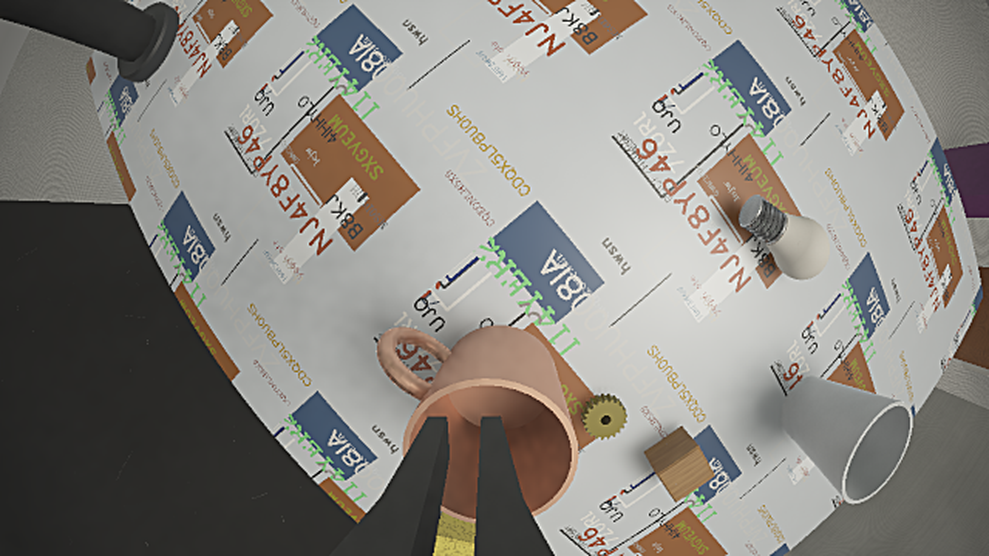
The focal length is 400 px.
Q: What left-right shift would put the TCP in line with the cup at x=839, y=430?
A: right 24.1 cm
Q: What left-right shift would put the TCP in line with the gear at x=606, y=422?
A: right 8.9 cm
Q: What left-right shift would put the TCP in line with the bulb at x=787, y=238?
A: right 20.4 cm
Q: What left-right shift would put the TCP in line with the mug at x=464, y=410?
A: left 1.1 cm
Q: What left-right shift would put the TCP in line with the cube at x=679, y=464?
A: right 13.7 cm
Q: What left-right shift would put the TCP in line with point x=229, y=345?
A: left 21.2 cm
